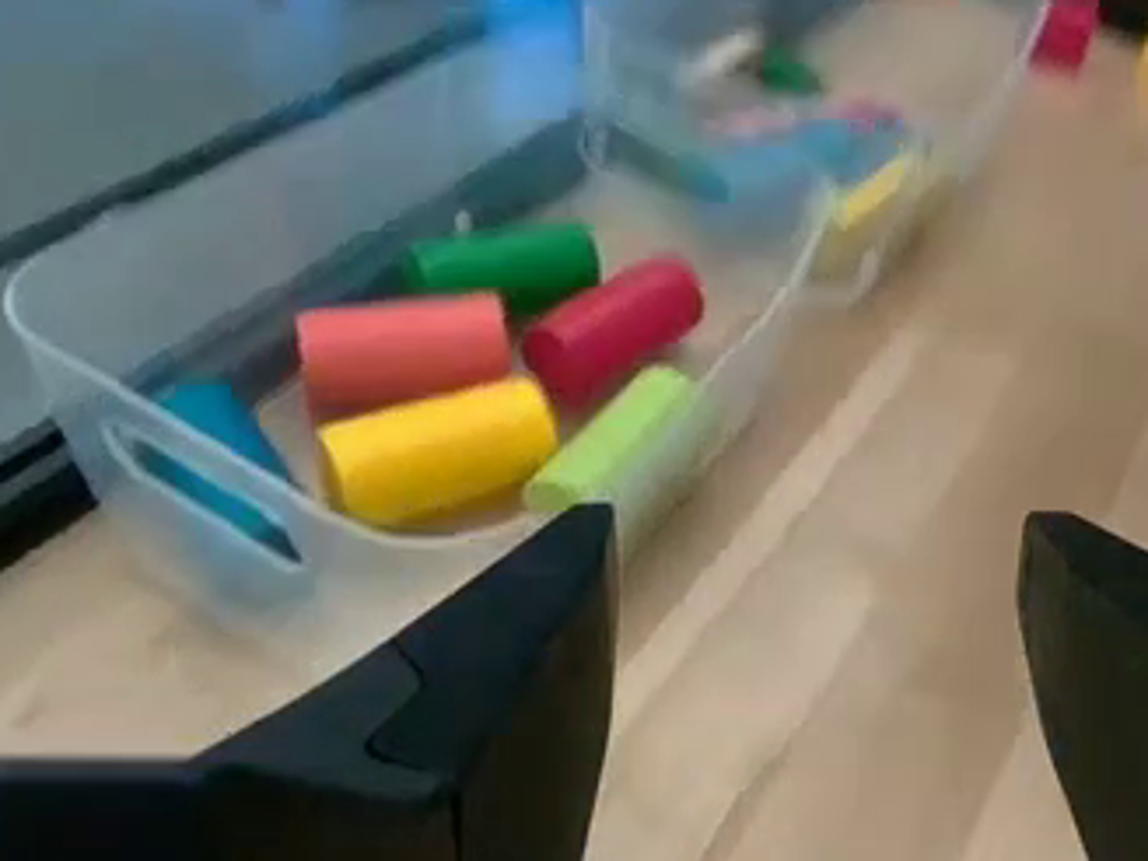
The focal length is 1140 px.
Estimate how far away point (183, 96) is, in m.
2.13
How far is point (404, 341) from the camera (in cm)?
33.6
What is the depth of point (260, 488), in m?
0.22
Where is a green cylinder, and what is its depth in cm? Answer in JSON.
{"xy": [533, 264], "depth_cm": 37.3}
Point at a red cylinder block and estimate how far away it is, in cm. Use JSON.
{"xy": [596, 337], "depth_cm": 35.2}
